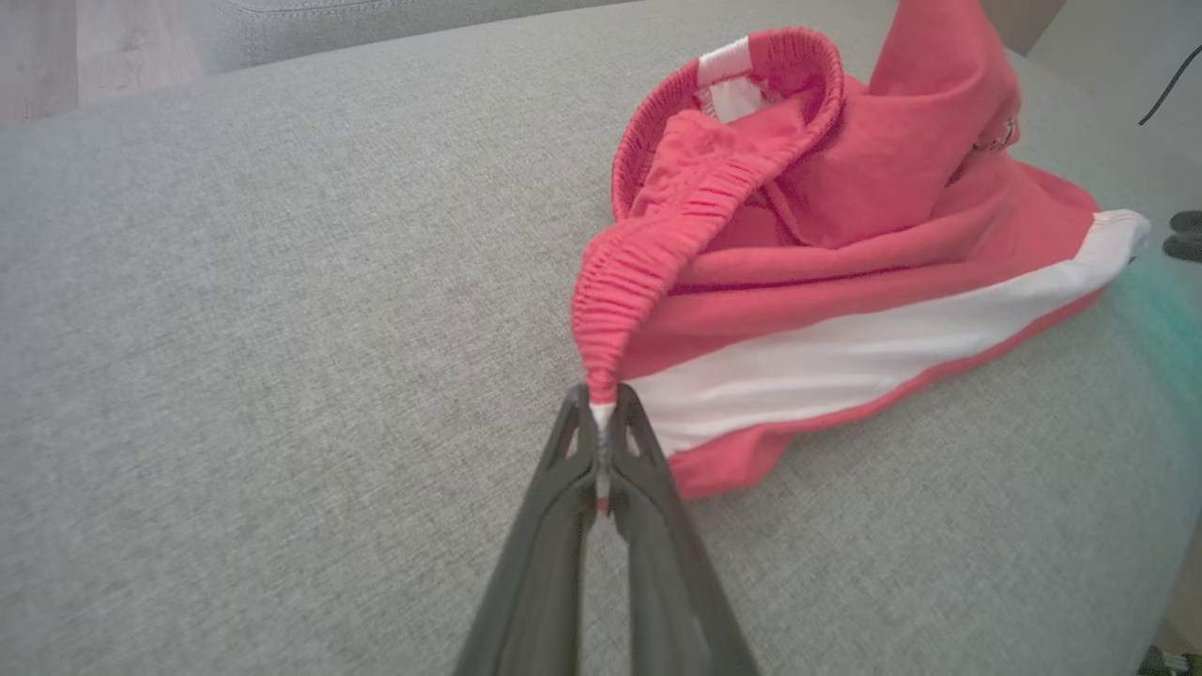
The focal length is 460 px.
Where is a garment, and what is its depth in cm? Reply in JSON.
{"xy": [840, 252], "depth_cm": 12.8}
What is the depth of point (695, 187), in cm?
12.4
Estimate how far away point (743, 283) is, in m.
0.119
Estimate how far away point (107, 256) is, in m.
0.151
